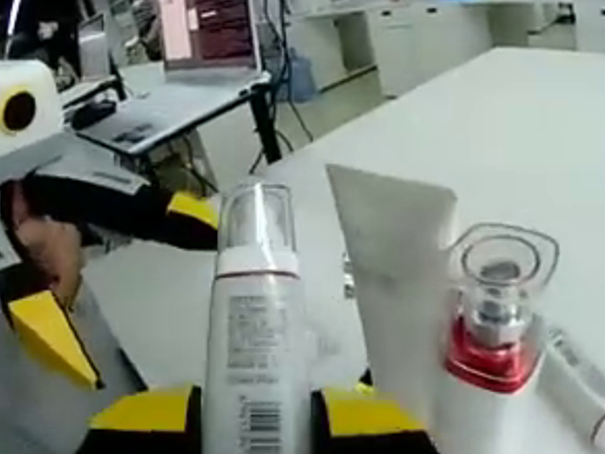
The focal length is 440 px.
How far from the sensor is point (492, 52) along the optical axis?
1.022 m

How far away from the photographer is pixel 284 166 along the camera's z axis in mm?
674

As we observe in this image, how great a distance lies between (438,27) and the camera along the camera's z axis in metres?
2.422

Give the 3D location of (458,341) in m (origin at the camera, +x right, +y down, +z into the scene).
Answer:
(0.059, 0.043, 0.153)

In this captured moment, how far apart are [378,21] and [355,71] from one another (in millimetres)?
1100

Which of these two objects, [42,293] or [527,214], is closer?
[42,293]

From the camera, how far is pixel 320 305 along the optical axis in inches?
15.20

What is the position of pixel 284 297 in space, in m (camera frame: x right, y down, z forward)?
(-0.005, 0.021, 0.129)

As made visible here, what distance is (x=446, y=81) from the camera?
873 millimetres

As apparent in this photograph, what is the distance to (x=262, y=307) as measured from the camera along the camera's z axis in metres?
0.125

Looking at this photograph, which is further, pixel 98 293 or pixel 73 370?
pixel 98 293

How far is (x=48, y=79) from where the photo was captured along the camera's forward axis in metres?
0.198

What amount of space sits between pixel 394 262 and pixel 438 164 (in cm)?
42.4

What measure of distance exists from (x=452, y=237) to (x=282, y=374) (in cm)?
7.7

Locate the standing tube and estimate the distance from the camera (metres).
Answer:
[396,280], 0.173 metres

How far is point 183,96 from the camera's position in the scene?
2.306 ft

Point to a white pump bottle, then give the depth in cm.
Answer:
(257,374), 11.1 cm

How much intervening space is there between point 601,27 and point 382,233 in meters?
2.300

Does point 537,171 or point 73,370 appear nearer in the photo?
point 73,370
